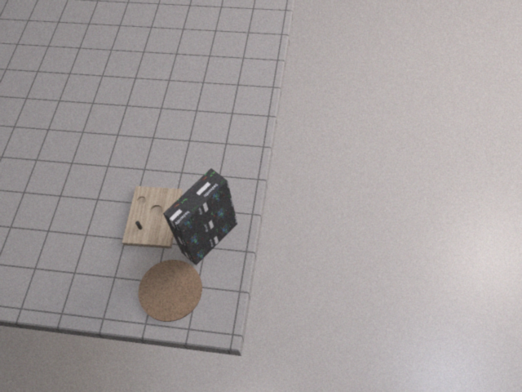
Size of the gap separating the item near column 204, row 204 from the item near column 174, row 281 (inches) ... 0.2
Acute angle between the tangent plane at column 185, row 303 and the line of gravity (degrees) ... 90
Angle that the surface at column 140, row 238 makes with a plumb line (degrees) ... 90
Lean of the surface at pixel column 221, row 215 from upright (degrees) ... 0
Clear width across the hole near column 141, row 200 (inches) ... 0.5
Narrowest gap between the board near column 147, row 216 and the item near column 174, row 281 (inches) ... 0.7
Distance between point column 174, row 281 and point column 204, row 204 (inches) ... 5.6
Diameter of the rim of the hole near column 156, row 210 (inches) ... 0.8
